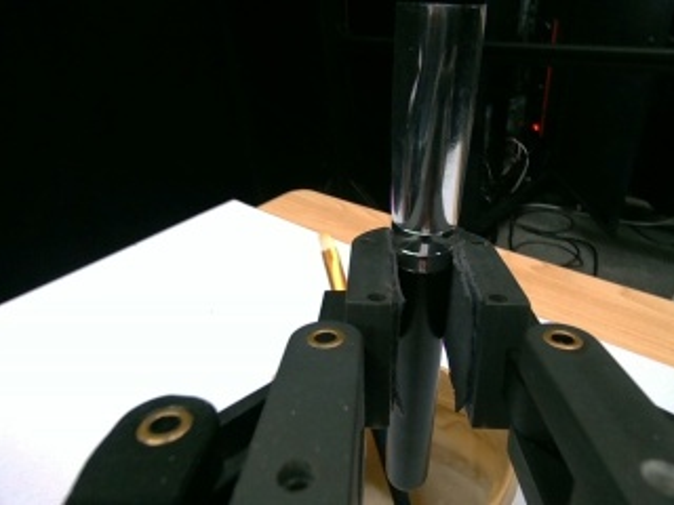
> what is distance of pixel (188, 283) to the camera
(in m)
0.404 m.
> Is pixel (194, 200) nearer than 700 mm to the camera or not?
No
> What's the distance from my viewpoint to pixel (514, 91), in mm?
1740 mm.
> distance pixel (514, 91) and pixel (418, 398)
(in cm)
I'd say 190.0 cm.
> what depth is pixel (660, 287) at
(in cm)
Pixel (660, 287) sits about 135.9 cm away.
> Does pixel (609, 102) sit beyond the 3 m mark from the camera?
No
